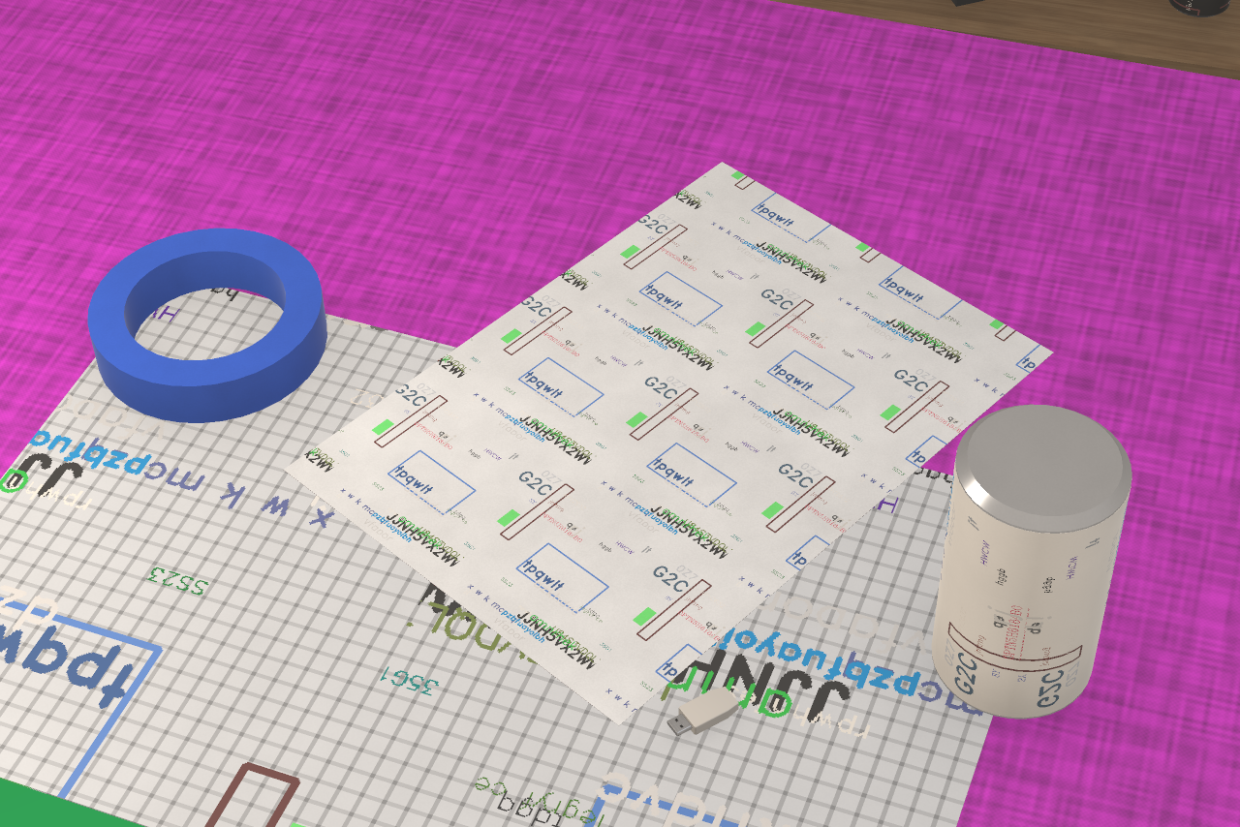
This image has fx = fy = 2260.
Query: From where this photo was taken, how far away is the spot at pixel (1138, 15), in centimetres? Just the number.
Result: 242
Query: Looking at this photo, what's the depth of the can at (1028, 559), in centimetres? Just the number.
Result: 84
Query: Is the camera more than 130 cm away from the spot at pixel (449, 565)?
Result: No.
